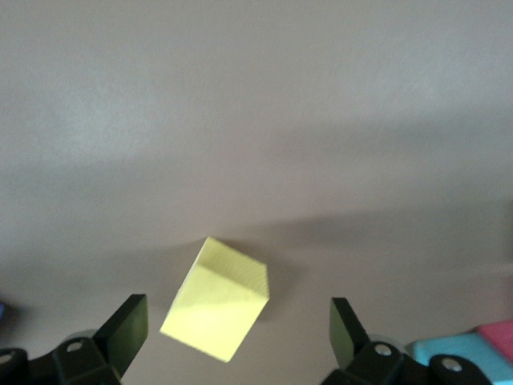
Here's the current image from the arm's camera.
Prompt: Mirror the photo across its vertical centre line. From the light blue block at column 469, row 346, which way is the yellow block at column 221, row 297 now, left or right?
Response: right

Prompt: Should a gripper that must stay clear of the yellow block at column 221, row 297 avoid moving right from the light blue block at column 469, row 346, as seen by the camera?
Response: no

